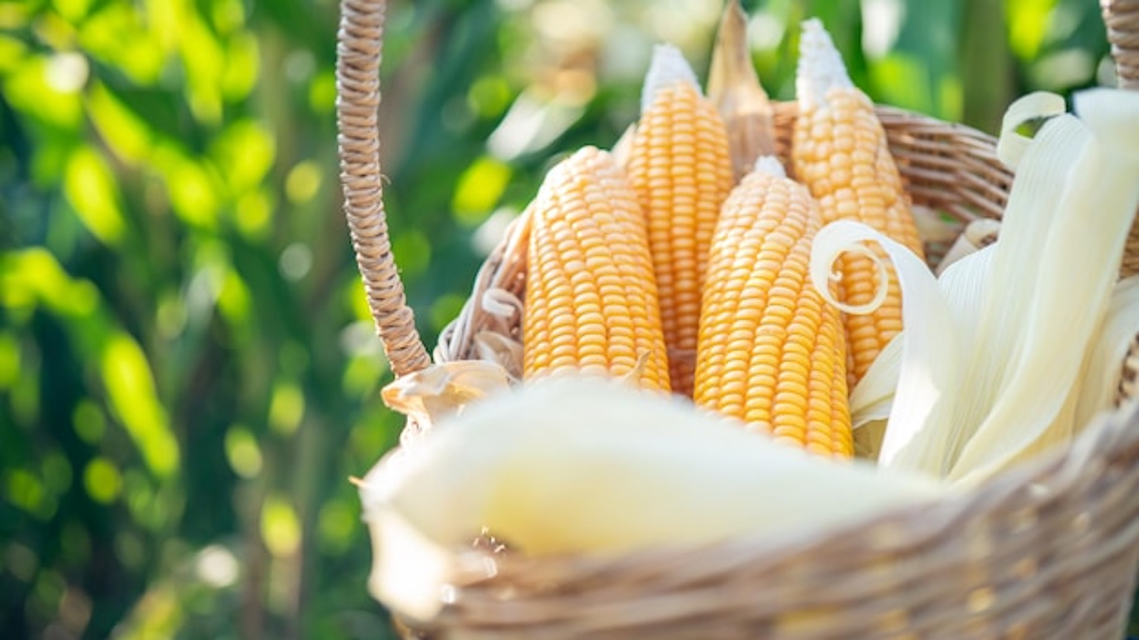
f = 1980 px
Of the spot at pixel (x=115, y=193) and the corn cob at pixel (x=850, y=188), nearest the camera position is the corn cob at pixel (x=850, y=188).
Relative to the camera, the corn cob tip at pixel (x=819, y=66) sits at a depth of 90.2 centimetres.
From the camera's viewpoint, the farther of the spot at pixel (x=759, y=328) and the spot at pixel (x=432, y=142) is the spot at pixel (x=432, y=142).
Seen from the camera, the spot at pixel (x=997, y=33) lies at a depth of 108.0 centimetres.
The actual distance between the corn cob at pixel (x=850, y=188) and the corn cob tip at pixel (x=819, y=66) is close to 6.6 centimetres.
